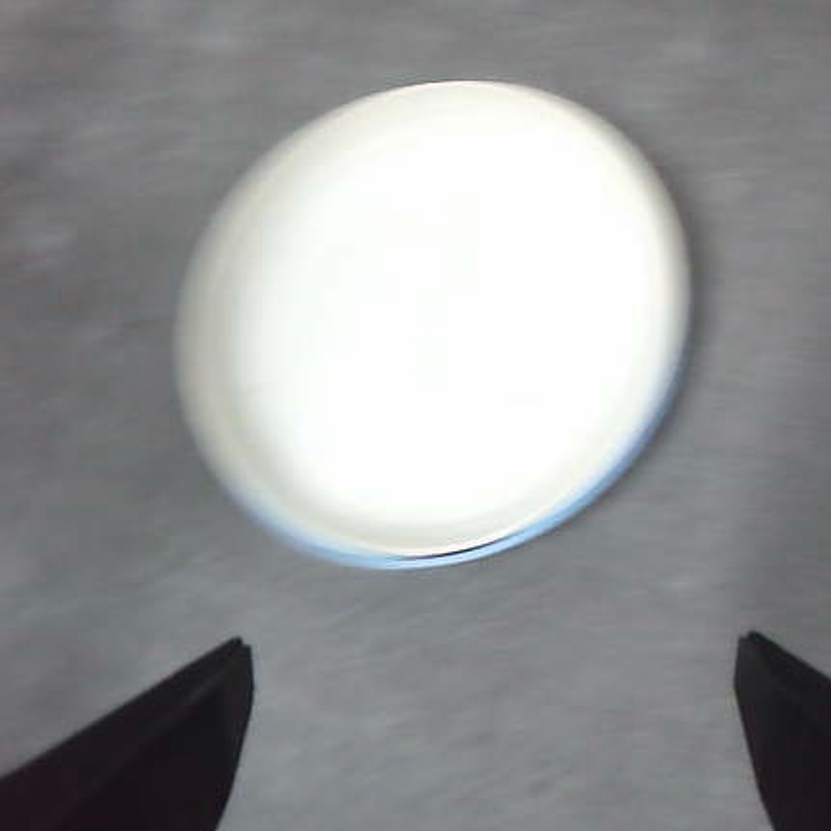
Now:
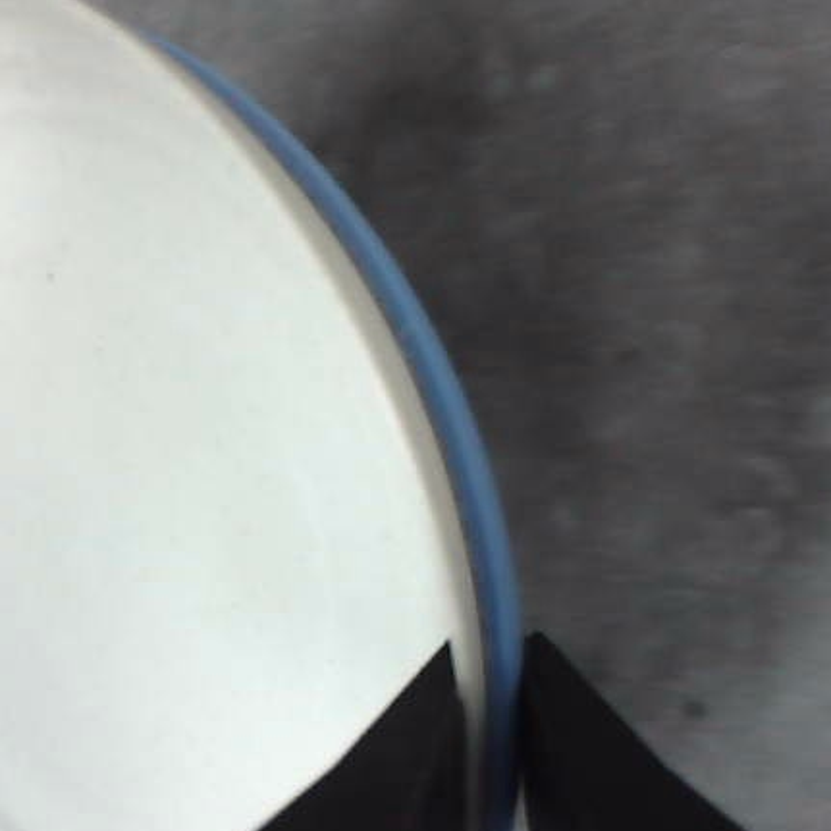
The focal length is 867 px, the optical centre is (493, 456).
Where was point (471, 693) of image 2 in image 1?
on the gripper
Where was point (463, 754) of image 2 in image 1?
on the gripper
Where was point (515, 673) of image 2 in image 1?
on the gripper
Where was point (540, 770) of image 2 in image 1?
on the gripper
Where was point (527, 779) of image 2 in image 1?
on the gripper
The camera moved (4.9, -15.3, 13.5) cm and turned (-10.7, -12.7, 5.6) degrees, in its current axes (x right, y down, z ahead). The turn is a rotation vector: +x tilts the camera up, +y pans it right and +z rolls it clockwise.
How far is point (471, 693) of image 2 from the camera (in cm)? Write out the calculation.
Match in image 1: it moves with the camera, so can't triangulate
Depth ≈ 10.9 cm
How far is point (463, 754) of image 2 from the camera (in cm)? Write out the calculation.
Match in image 1: it moves with the camera, so can't triangulate
Depth ≈ 10.2 cm
